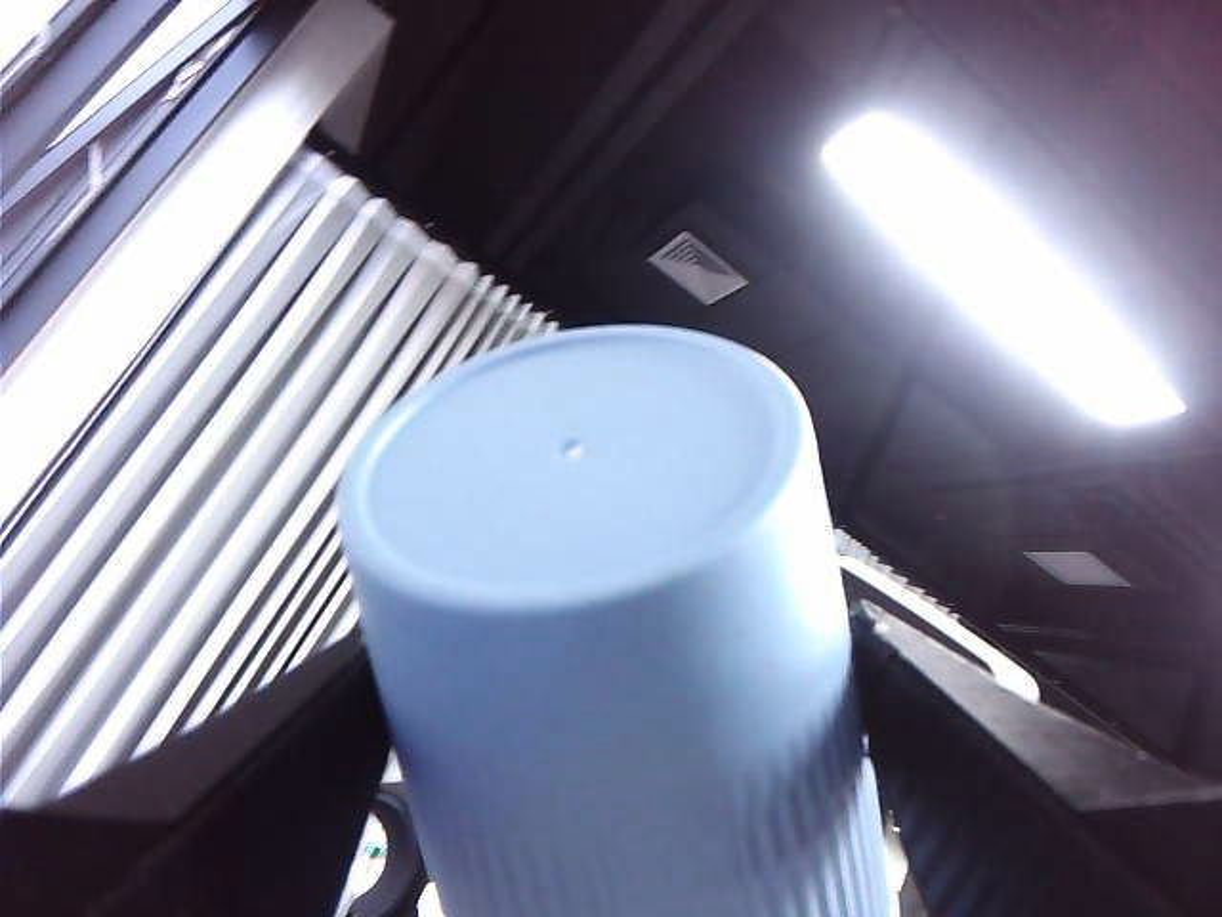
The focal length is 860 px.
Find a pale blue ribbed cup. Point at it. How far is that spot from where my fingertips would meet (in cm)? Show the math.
Where the fingertips would meet: at (624, 634), depth ~ 13.3 cm
Pale blue ribbed cup: at (587, 526), depth ~ 9.2 cm
Forward = object depth - fingertip depth = 9.2 - 13.3 = -4.1 cm
Right of the fingertips ~ -0.4 cm
Down from the fingertips ~ -2.0 cm
Total distance = sqrt(forward**2 + right**2 + down**2) = sqrt((-4.1)**2 + (-0.4)**2 + (-2.0)**2) = 4.6 cm
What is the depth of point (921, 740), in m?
0.10
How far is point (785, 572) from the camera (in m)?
0.10
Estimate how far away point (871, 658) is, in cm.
11.8
